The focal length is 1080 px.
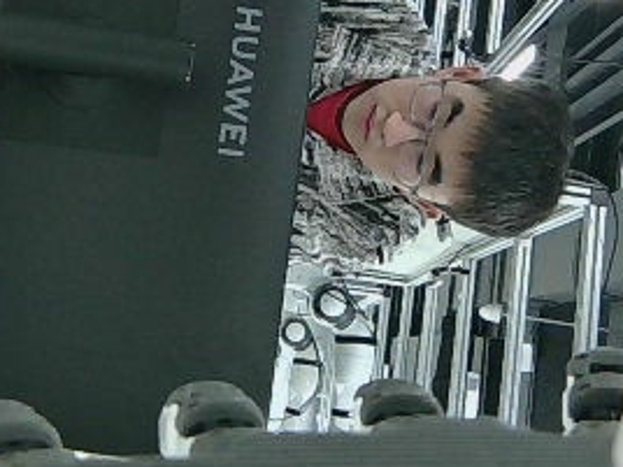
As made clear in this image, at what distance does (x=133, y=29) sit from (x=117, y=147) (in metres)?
0.085

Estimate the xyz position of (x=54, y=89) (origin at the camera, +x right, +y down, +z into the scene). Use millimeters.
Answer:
(-180, -101, 749)

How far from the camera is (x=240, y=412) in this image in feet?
0.662

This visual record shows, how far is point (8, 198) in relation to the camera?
748mm

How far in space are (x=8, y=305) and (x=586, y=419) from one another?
598mm

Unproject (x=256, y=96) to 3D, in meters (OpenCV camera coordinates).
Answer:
(-0.038, -0.096, 0.751)

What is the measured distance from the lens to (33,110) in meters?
0.749

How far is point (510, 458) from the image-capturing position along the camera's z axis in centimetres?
11.8

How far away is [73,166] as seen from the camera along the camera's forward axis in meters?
0.747

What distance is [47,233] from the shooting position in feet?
2.449

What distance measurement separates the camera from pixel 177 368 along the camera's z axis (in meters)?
0.745

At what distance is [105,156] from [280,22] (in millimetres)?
154

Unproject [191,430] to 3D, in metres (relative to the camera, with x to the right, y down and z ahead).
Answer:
(-0.021, 0.035, 0.194)

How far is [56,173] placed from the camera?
29.40 inches

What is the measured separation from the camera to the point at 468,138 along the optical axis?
45.47 inches

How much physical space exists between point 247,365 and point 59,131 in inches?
8.19

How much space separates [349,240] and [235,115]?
64.7 cm

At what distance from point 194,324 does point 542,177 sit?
1.756ft
